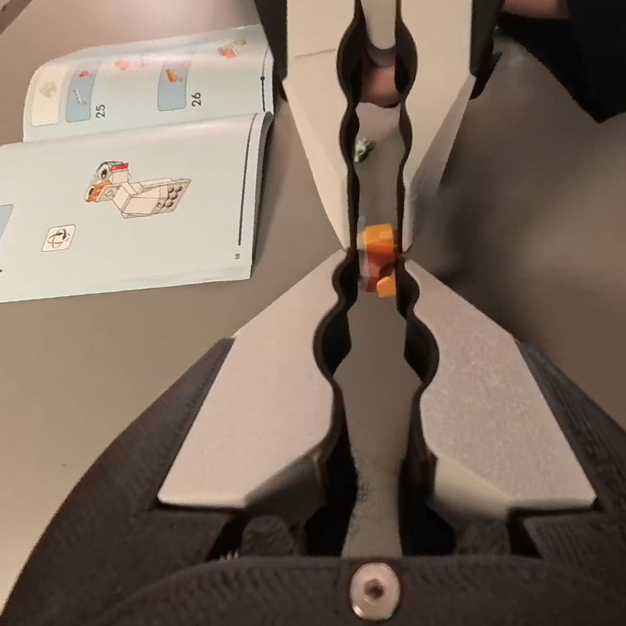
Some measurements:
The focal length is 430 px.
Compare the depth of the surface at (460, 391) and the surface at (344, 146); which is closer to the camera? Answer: the surface at (460, 391)
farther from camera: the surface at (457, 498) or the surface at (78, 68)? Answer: the surface at (78, 68)
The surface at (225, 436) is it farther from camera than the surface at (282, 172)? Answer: no
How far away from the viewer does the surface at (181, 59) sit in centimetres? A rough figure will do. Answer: 31 centimetres
